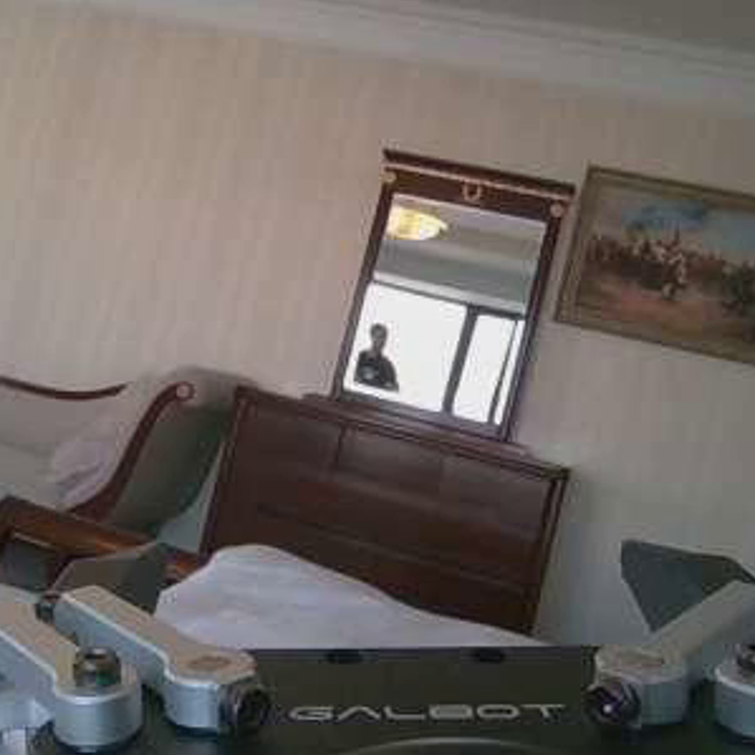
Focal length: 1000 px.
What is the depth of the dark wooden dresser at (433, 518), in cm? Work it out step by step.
True span ≈ 109.2 cm
Endpoints: (222, 466), (548, 547)
Apparent span = √((548 − 222)² + (547 − 466)²) = 336 px
Depth = focal length × true span / apparent span = 1000 × 109.2 / 336 = 325.0 cm
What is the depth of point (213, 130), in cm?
394.9
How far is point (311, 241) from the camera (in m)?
3.821
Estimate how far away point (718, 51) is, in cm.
354.6
